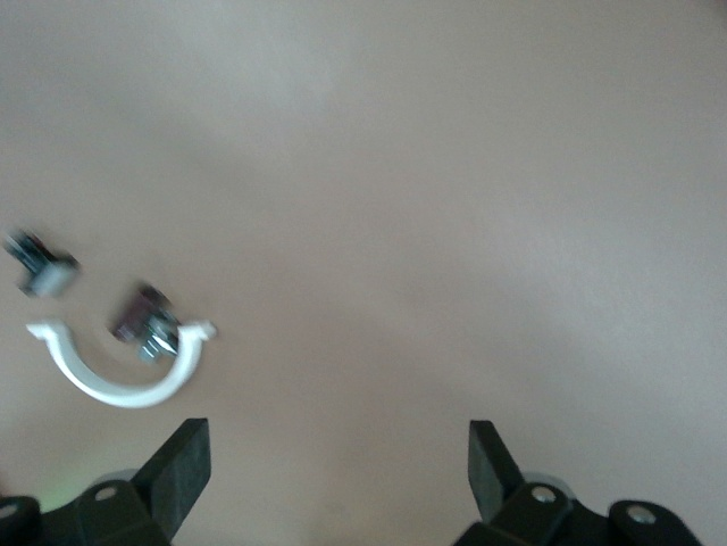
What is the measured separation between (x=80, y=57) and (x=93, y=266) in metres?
0.213

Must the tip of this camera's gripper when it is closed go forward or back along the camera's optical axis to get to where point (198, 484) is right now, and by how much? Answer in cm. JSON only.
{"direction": "back", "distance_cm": 2.4}

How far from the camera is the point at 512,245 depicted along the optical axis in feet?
1.511

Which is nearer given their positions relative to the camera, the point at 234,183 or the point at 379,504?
the point at 234,183

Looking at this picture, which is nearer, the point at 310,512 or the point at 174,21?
the point at 174,21

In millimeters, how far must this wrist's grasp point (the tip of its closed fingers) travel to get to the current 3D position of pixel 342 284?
318

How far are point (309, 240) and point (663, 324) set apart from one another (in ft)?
1.292

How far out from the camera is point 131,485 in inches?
4.17

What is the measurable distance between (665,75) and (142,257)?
0.560 metres

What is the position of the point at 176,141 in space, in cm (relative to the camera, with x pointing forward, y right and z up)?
(44.9, -19.5, 14.0)

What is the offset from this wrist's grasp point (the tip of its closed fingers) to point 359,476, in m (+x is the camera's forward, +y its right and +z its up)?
(0.366, 0.001, -0.177)

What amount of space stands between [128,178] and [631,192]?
0.519 m

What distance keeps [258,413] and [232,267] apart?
0.175 metres

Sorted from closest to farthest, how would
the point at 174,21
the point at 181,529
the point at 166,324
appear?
the point at 174,21, the point at 166,324, the point at 181,529

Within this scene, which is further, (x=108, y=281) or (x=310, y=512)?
(x=310, y=512)

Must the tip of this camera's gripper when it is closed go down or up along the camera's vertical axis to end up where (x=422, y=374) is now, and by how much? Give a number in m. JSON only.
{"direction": "down", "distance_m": 0.047}

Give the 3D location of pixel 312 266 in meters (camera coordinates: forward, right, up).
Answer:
(0.474, -0.058, 0.012)

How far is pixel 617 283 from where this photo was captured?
0.465 meters

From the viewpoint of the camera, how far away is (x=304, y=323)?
19.24 inches

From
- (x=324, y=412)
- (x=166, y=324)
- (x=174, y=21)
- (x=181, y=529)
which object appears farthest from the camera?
(x=181, y=529)

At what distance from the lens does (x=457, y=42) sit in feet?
1.371

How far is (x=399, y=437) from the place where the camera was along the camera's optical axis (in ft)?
1.694

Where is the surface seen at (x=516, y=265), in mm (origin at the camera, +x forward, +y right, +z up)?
(465, 158, 13)

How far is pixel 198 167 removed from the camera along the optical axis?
45.4 centimetres

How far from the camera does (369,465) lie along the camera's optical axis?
527 mm

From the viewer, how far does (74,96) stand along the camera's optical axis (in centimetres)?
44.3

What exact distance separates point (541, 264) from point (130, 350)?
469mm
